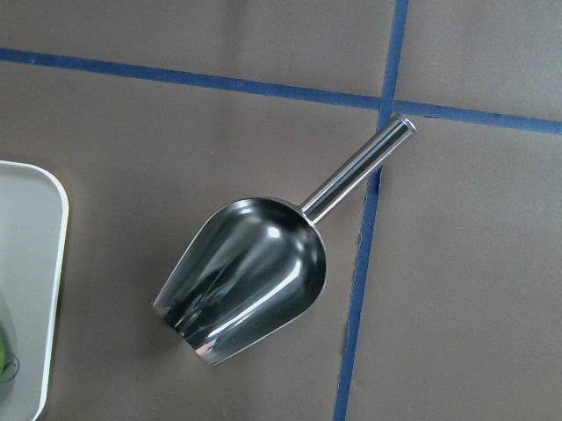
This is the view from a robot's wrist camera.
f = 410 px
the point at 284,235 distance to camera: 296 mm
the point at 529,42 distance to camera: 321 mm
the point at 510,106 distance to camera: 323 mm
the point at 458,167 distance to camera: 326 mm
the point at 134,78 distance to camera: 329 mm
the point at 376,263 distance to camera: 332 mm
